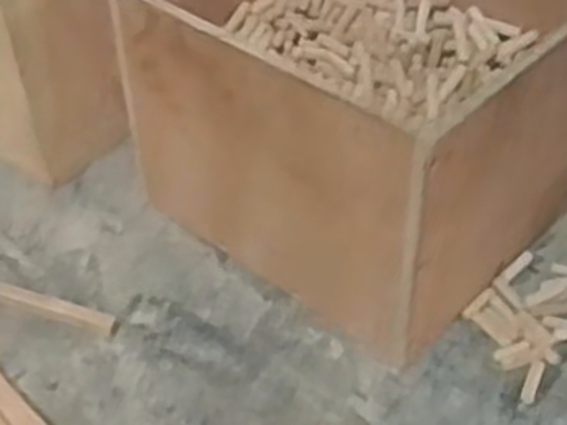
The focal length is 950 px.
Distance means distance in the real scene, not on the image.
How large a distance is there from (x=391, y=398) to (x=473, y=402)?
0.065 meters

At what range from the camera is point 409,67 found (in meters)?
0.838

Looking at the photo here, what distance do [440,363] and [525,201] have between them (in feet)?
0.515

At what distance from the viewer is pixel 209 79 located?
75.3 cm

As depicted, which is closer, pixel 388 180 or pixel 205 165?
pixel 388 180

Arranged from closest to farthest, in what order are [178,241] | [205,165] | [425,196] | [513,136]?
[425,196] → [513,136] → [205,165] → [178,241]

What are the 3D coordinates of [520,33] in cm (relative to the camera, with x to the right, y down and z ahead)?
(20.3, -15.3, 82.9)

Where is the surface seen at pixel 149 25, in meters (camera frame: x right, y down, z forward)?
(-0.109, -0.152, 0.774)

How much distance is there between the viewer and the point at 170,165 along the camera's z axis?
0.858 metres

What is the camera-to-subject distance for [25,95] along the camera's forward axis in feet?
2.861

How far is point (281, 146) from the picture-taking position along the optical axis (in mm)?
727

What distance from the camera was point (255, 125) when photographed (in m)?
0.738

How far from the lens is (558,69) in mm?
731

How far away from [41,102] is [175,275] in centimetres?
21.1

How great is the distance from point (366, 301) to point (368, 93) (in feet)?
0.667

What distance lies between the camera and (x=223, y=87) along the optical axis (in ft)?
2.453

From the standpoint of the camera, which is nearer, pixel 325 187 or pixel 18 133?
pixel 325 187

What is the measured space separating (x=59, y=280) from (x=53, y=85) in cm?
18.7

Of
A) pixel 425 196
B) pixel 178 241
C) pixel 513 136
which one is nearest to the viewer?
pixel 425 196

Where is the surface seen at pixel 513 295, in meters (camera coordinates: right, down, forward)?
(0.200, 0.072, 0.830)

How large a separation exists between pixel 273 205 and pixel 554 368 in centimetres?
26.5

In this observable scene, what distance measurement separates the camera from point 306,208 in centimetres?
74.5
